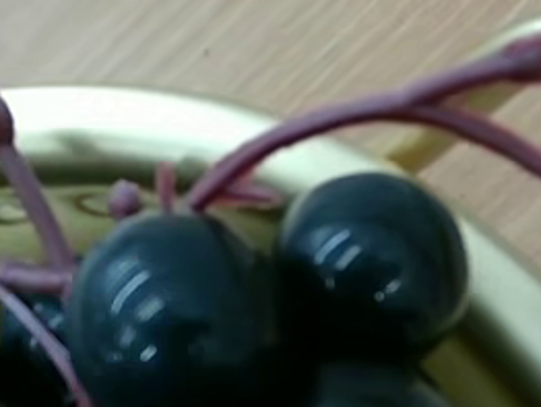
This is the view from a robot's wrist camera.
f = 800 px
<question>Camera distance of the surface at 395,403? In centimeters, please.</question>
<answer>Roughly 8.0 cm</answer>
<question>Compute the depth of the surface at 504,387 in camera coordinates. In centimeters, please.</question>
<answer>Roughly 9.0 cm</answer>
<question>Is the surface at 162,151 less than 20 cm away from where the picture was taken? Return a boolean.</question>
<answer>True</answer>
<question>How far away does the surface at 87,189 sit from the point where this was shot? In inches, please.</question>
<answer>Roughly 4.0 in</answer>
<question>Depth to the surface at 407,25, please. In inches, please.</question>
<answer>Roughly 7.0 in</answer>
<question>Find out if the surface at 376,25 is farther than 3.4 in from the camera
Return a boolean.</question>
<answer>True</answer>
